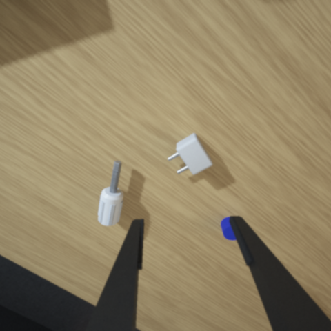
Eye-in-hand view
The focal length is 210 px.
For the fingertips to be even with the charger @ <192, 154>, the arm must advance 93mm.
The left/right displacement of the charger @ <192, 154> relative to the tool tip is 19mm right.
